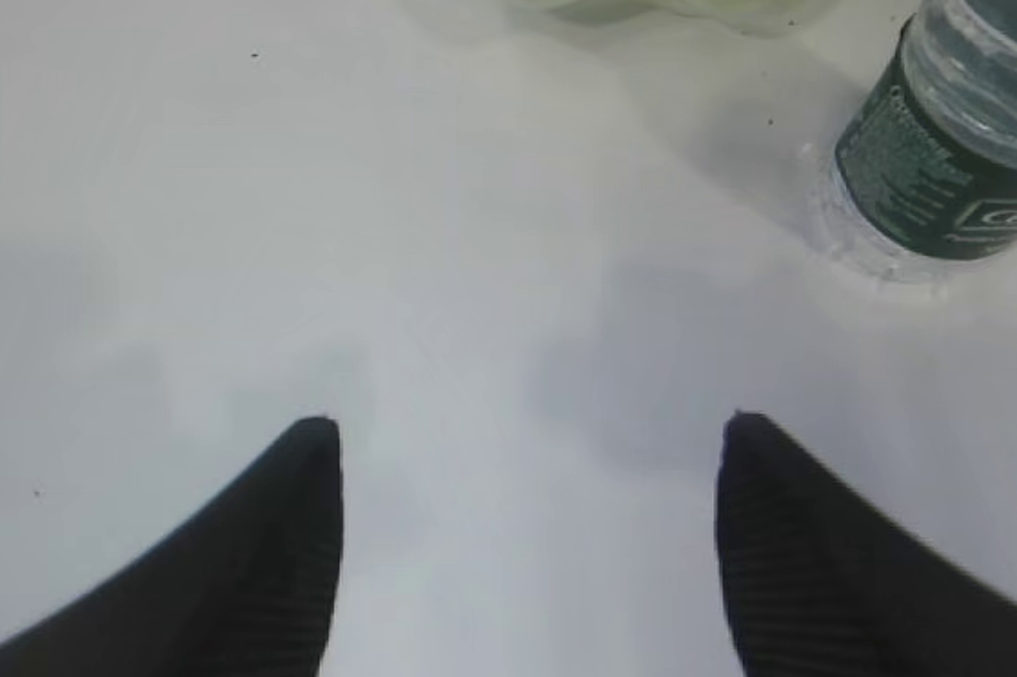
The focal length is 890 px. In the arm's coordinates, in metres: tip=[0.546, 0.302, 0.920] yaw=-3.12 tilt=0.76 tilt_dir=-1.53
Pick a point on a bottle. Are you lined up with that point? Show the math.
Bottle: at (970, 142)
Going straight down, the gripper lands at: (531, 554)
Offset right in the picture ≈ 0.104 m
Offset up in the picture ≈ 0.089 m
Picture right, in the arm's axes = (cos(yaw), sin(yaw)) = (cos(-3.12), sin(-3.12)) = (-1.000, -0.022)
Picture up, in the arm's axes = (-sin(yaw), cos(yaw)) = (0.022, -1.000)
Move = offset right · picture right + offset up · picture up = 0.104 · (-1.000, -0.022) + 0.089 · (0.022, -1.000) = (-0.102, -0.091) m
New position = tip + move = (0.546, 0.302) + (-0.102, -0.091) = (0.444, 0.211) m
Distance to move = √((-0.102)² + (-0.091)²) = 0.137 m
Lined up (within 0.02 m)? 0.137 ≥ 0.02, so no
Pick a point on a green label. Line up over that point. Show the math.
Green label: at (938, 196)
Going straight down, the gripper lands at: (531, 554)
Offset right in the picture ≈ 0.106 m
Offset up in the picture ≈ 0.087 m
Picture right, in the arm's axes = (cos(yaw), sin(yaw)) = (cos(-3.12), sin(-3.12)) = (-1.000, -0.022)
Picture up, in the arm's axes = (-sin(yaw), cos(yaw)) = (0.022, -1.000)
Move = offset right · picture right + offset up · picture up = 0.106 · (-1.000, -0.022) + 0.087 · (0.022, -1.000) = (-0.104, -0.089) m
New position = tip + move = (0.546, 0.302) + (-0.104, -0.089) = (0.442, 0.213) m
Distance to move = √((-0.104)² + (-0.089)²) = 0.137 m
Already lined up (within 0.02 m)? 0.137 ≥ 0.02, so no
